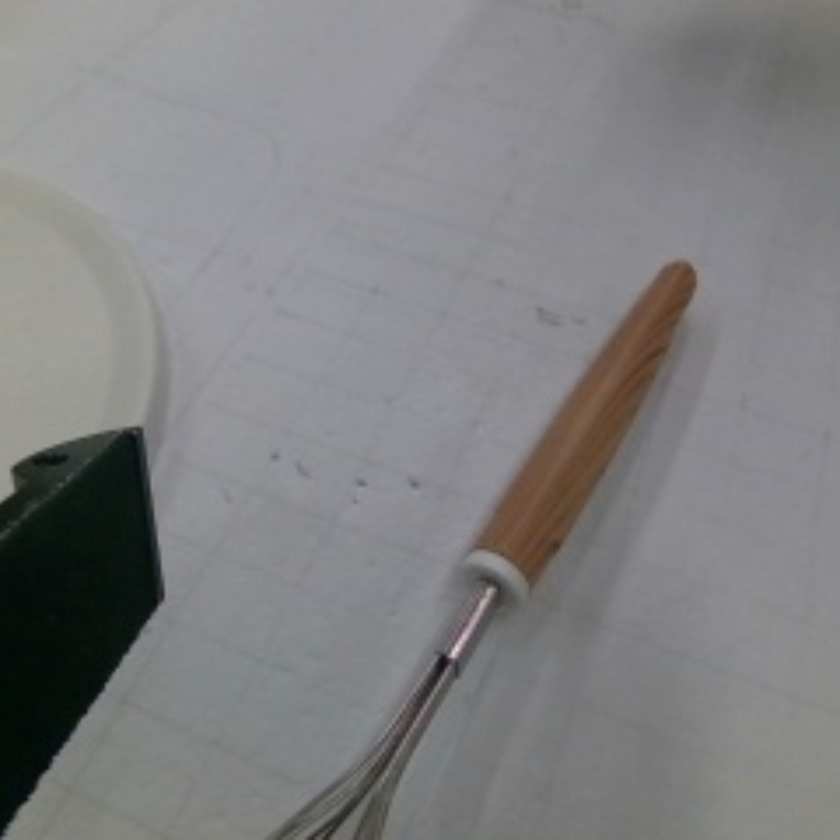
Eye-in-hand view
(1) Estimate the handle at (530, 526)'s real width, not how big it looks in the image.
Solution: Best guess: 1.7 cm.
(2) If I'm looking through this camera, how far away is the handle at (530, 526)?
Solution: Approximately 17.5 cm.
